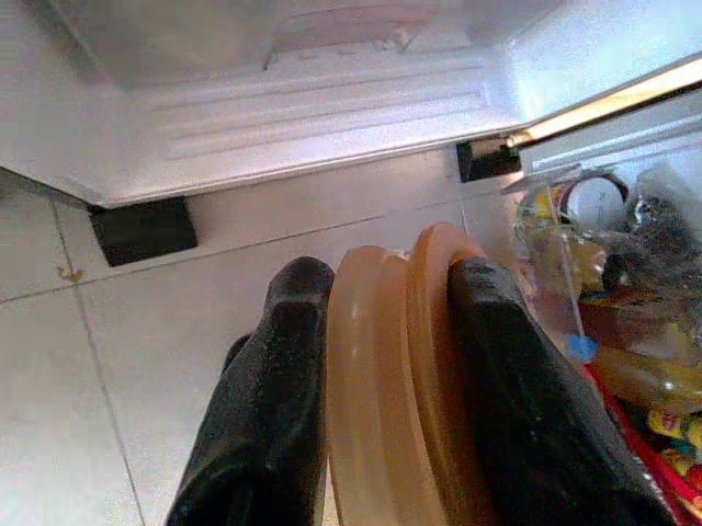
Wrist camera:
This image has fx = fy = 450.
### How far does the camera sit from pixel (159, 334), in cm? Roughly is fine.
Maybe 58 centimetres.

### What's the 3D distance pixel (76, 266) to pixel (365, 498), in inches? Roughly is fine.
Looks like 23 inches.

